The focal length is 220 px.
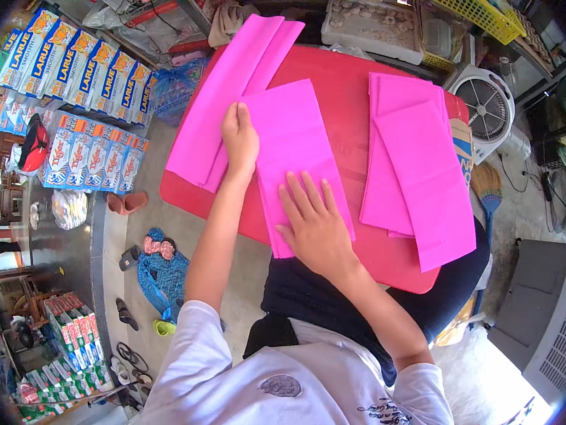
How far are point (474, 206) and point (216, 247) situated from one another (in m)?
0.99

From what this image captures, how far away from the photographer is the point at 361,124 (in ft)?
1.22

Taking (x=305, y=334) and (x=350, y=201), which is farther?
(x=305, y=334)

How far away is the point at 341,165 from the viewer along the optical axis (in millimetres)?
370

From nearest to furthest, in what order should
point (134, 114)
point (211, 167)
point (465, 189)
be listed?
point (465, 189)
point (211, 167)
point (134, 114)

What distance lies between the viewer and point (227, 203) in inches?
13.73

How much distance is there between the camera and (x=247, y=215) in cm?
39.7

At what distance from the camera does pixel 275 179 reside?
0.38 m

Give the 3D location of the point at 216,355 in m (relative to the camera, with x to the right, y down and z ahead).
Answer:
(-0.098, 0.211, 0.260)

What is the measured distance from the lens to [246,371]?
271 millimetres

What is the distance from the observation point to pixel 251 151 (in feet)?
1.13

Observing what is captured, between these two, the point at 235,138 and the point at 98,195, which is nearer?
the point at 235,138

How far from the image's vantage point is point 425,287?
12.98 inches

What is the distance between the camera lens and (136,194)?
987 mm

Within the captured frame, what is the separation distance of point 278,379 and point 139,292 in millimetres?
1116

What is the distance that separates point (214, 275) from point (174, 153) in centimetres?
26.9

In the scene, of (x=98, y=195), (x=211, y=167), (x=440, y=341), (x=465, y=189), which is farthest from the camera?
(x=98, y=195)

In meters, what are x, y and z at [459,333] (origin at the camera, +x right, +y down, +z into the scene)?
(0.764, 0.522, 0.595)

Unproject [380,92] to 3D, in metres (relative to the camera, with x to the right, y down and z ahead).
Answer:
(0.178, -0.220, 0.326)

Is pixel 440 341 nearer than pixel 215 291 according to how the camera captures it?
No

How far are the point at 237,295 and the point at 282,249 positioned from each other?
2.110 ft

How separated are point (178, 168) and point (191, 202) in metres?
0.08

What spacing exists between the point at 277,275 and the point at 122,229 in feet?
3.38
